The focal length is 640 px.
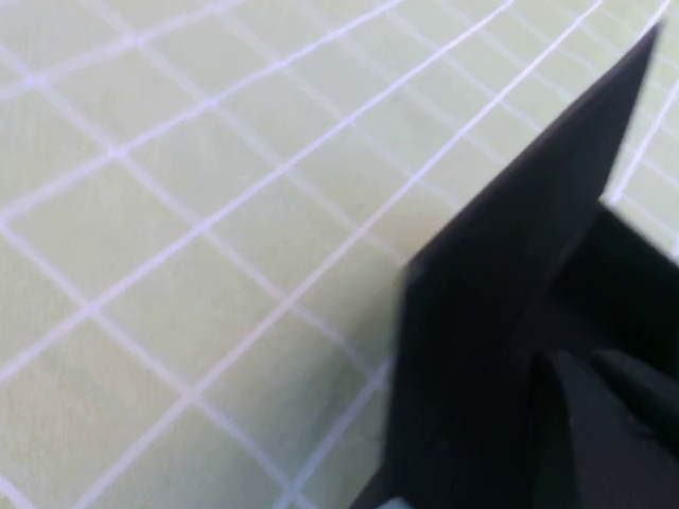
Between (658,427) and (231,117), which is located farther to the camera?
(231,117)

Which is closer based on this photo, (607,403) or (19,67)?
(607,403)

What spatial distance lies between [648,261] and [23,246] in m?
0.22

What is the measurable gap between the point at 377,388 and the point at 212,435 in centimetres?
5.6

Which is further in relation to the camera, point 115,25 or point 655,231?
point 655,231

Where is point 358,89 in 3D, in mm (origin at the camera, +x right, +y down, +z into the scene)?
(10, -80, 296)

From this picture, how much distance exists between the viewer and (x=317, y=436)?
7.53 inches

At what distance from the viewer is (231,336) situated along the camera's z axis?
0.20 metres

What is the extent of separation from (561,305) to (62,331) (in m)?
0.19

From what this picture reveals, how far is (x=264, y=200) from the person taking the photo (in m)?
0.24

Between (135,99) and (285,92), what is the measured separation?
65mm

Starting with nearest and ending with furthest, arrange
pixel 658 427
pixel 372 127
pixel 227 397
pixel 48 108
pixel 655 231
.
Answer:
1. pixel 658 427
2. pixel 227 397
3. pixel 48 108
4. pixel 372 127
5. pixel 655 231

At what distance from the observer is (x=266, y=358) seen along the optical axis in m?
0.20

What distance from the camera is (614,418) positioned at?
8.8 cm

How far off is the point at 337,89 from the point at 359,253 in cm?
9.2

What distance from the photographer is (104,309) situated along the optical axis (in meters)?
0.19

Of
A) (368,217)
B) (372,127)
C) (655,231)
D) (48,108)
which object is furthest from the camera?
(655,231)

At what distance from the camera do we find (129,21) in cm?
26.2

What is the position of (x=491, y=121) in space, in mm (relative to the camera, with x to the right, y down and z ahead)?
(79, -71, 324)

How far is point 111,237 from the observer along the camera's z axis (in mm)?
204

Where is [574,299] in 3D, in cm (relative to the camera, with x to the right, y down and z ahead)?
(9.7, 1.5, 26.3)

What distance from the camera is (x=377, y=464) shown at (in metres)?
0.19

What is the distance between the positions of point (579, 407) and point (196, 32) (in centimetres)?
23.8
